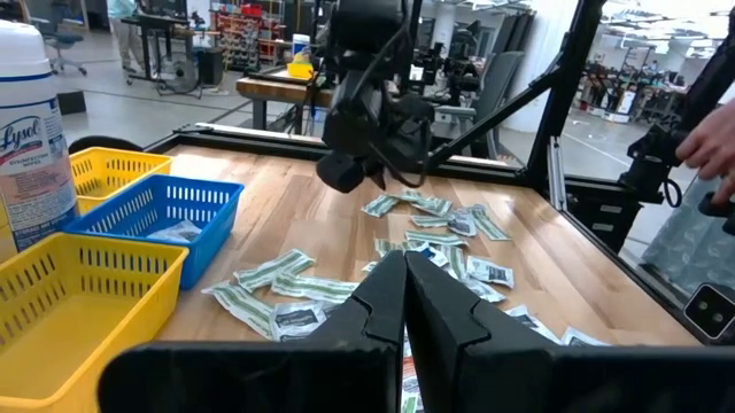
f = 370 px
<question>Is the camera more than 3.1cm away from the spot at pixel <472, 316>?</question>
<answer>Yes.</answer>
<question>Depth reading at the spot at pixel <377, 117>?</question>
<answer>About 40cm.</answer>
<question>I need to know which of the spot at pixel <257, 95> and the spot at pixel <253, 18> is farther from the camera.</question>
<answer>The spot at pixel <253, 18>.</answer>
